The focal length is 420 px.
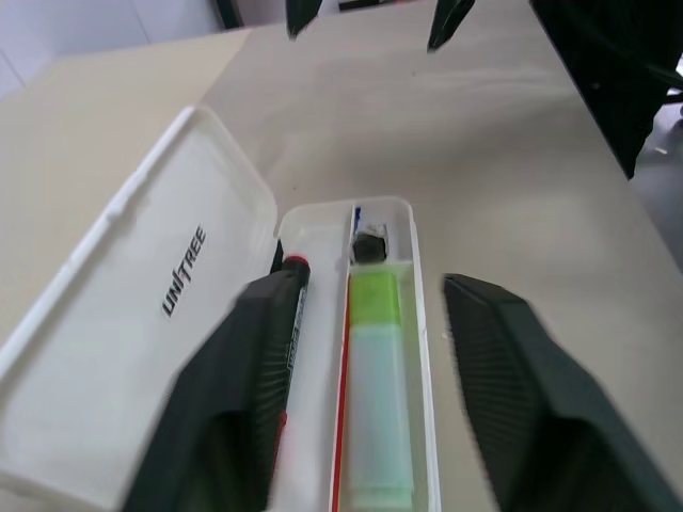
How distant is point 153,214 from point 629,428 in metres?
0.160

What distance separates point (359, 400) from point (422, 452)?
0.034 m

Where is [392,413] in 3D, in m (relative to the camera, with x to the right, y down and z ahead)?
(0.022, 0.066, 0.178)

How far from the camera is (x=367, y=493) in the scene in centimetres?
15.6

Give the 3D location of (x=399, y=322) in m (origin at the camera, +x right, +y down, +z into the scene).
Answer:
(0.030, 0.033, 0.214)

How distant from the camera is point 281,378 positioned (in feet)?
0.257

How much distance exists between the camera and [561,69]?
39.3 cm

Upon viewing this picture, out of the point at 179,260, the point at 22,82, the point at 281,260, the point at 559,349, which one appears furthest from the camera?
the point at 22,82

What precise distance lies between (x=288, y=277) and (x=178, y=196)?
10.6 cm

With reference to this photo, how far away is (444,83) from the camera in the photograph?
1.364 ft

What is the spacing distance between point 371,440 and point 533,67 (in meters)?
0.394

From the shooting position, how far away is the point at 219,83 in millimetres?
527

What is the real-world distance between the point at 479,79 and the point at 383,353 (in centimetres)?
32.4

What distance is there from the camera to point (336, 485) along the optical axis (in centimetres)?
16.2

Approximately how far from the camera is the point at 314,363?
207 mm

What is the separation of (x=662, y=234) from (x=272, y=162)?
28.2 cm

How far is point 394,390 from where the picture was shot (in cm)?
18.5

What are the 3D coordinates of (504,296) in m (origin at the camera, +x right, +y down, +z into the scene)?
(0.031, 0.007, 0.079)

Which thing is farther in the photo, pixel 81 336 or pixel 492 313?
pixel 81 336

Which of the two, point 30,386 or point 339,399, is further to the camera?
point 339,399

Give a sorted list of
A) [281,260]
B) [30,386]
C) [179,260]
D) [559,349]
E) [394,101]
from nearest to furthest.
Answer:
[559,349] < [30,386] < [179,260] < [281,260] < [394,101]

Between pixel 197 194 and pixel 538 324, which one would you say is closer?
pixel 538 324

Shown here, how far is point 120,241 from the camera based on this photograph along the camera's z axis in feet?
0.482
